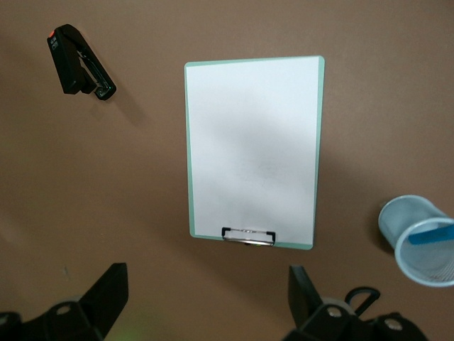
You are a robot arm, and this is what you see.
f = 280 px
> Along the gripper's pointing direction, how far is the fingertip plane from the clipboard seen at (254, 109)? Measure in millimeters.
about 294 mm
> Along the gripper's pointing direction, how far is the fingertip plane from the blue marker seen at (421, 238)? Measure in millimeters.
about 194 mm
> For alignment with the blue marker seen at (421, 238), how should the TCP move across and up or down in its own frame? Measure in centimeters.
right by 27.2 cm; down by 5.3 cm
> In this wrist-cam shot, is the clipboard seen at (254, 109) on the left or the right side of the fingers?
right
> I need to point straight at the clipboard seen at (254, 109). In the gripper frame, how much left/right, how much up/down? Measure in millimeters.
right by 55 mm; up by 126 mm
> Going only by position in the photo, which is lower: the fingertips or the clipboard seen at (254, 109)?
the fingertips
